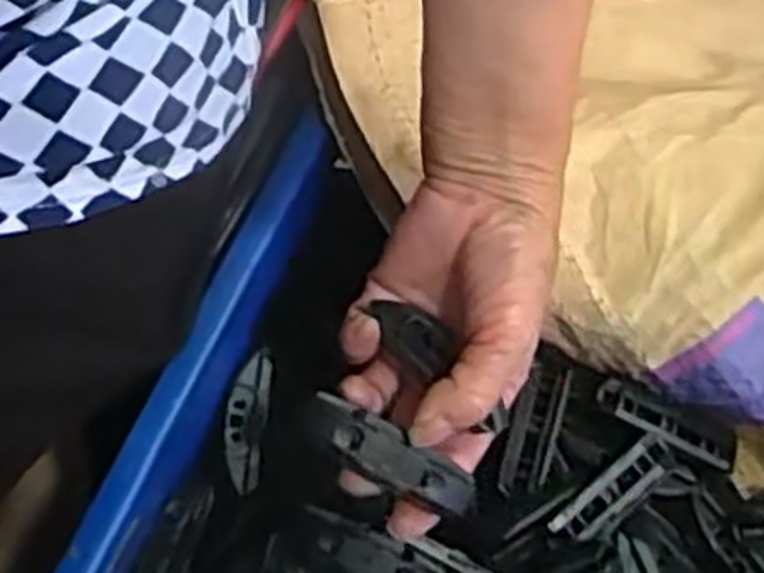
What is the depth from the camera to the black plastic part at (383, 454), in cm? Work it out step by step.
Opposite edges: (311, 408), (472, 505)
True size across the view ≈ 7.2 cm
Size in the image = √((472 - 311)² + (505 - 408)²) = 188 px
Focal length ≈ 1080 px
Depth = focal length × true size / size in the image = 1080 × 7.2 / 188 = 41.4 cm
